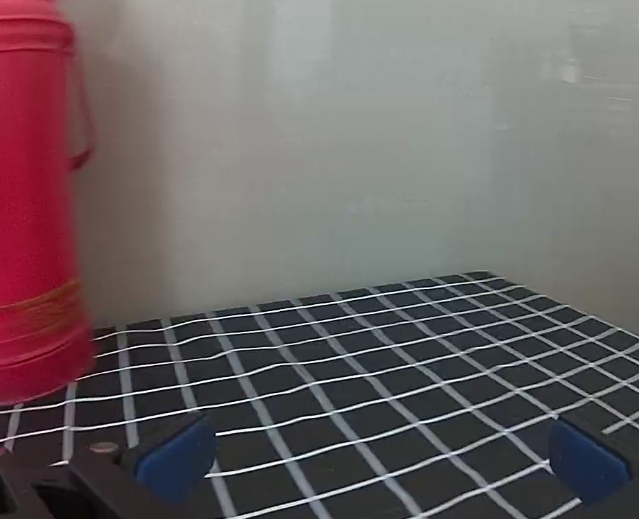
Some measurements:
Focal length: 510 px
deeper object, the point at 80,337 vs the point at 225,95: point at 225,95
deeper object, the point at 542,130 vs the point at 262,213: point at 542,130
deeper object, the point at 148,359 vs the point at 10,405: point at 148,359
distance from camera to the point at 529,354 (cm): 42
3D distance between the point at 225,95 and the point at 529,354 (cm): 38
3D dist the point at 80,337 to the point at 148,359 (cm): 6
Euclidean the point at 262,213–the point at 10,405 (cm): 32
